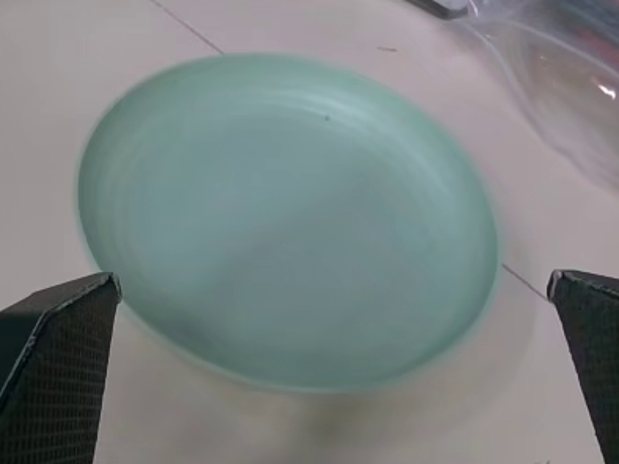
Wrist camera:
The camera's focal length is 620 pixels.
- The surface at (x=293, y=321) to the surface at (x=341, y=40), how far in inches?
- 9.2 inches
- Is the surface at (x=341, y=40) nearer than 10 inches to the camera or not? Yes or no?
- No
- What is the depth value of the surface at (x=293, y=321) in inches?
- 10.3 inches
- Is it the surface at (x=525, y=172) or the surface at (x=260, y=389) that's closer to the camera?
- The surface at (x=260, y=389)
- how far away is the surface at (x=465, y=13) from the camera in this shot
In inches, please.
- 17.5 inches
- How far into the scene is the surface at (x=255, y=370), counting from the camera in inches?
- 9.3 inches
